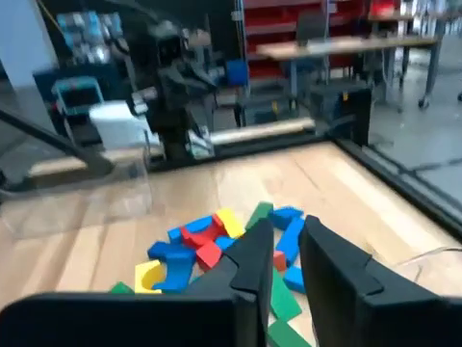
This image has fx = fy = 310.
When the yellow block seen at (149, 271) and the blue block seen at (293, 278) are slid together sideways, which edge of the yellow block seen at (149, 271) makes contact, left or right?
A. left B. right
B

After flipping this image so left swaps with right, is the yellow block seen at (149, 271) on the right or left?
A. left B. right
B

